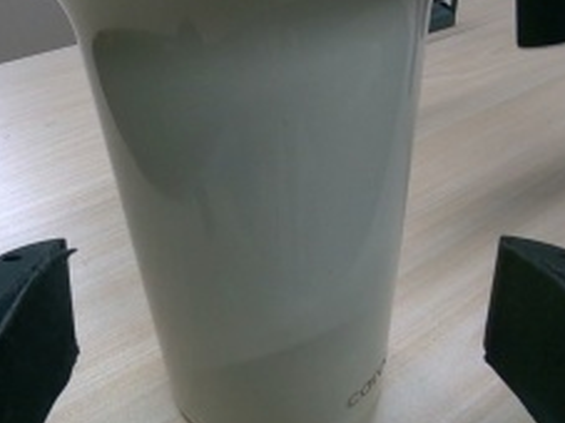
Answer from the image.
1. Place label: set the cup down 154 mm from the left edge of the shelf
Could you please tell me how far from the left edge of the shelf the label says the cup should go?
The label says the cup should go 154 mm from the left edge of the shelf.
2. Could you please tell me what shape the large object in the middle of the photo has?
It is round-sided and tapered, getting narrower towards the bottom.
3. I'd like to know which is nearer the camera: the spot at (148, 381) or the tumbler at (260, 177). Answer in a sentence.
Depth-wise, of the spot at (148, 381) and the tumbler at (260, 177), the nearer is the tumbler at (260, 177).
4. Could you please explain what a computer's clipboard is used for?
A clipboard temporarily holds copied or cut data so that it can be pasted elsewhere.
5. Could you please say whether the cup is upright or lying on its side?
Upright
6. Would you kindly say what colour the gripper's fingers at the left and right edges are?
The gripper's fingers are black.
